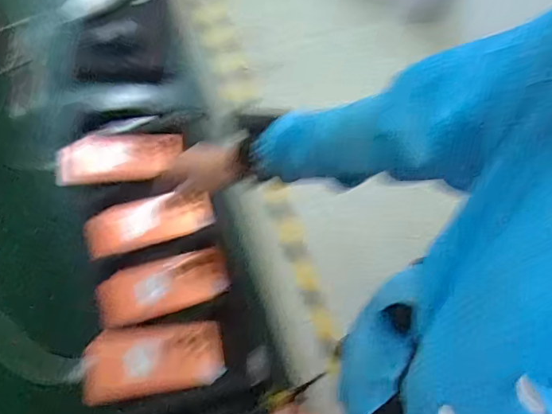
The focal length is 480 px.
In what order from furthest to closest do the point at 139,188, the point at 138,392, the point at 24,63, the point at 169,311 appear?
the point at 24,63 → the point at 139,188 → the point at 169,311 → the point at 138,392

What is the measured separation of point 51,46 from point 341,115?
69.3 cm

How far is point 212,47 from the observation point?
1.89m

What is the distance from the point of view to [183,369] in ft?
2.11

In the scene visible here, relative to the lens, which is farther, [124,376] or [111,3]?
[111,3]

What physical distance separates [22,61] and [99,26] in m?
0.17

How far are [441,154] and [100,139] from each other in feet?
1.89

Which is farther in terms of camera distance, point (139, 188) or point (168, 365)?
point (139, 188)

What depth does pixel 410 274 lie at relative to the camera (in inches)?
25.23

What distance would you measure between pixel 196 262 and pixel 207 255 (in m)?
0.02

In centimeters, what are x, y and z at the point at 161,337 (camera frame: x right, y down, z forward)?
(-16.3, 18.4, 66.2)

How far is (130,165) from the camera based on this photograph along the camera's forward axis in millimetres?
796

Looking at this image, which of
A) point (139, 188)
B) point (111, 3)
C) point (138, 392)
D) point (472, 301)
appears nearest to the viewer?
point (472, 301)

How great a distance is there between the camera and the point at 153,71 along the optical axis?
108.5 centimetres

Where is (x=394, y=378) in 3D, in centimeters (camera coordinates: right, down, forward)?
(13.2, 19.3, 55.0)

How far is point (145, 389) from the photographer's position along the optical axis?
621 mm

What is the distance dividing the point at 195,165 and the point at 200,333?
0.24 metres

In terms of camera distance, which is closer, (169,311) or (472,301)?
(472,301)

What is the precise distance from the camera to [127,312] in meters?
0.67

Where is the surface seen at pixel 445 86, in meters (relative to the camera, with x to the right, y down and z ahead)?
(0.148, -0.106, 0.440)

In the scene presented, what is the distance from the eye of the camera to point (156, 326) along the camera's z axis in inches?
26.57

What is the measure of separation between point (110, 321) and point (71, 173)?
25.4cm

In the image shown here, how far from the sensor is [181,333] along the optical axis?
671 mm
